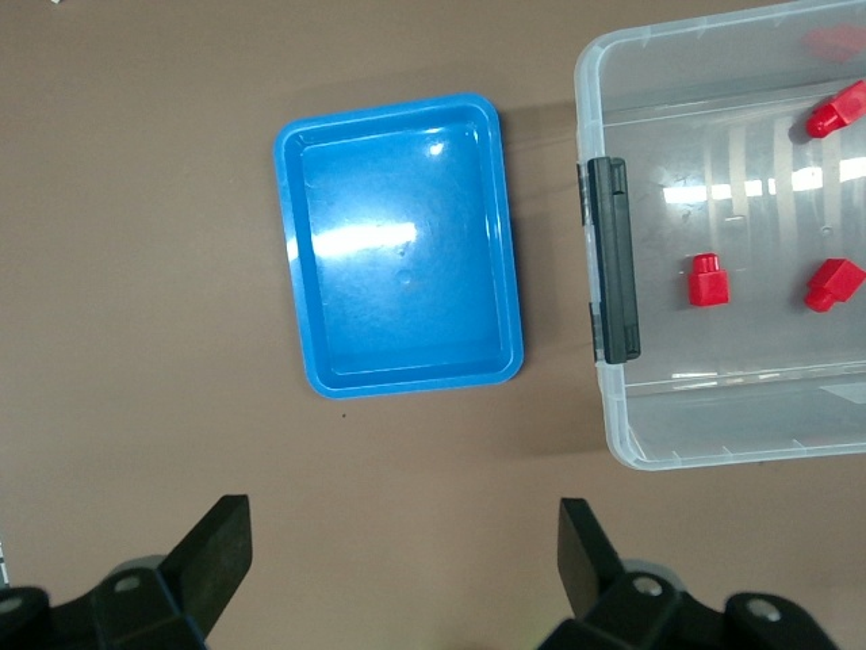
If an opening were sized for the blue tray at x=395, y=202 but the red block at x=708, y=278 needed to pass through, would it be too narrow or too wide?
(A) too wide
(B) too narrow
A
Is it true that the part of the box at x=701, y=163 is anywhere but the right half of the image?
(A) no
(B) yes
A
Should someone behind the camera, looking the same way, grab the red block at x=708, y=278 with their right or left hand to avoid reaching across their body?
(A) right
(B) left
A
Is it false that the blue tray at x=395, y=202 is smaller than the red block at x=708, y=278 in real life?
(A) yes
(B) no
A
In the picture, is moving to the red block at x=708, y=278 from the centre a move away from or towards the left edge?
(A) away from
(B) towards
A
